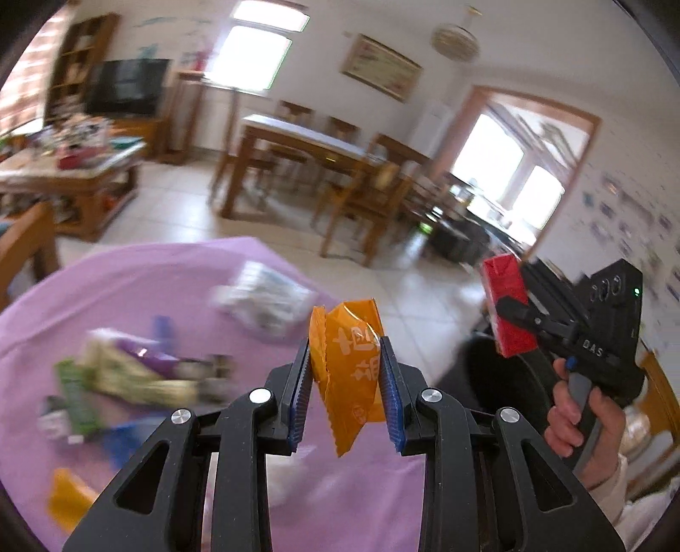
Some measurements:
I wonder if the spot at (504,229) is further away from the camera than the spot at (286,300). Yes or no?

Yes

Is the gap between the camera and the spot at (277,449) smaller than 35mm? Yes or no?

No

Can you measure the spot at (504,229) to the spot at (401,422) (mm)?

4480mm

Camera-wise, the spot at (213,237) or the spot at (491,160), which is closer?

The spot at (213,237)

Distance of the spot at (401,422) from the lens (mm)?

73mm

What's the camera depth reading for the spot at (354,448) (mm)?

251mm

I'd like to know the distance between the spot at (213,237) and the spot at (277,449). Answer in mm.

1821mm

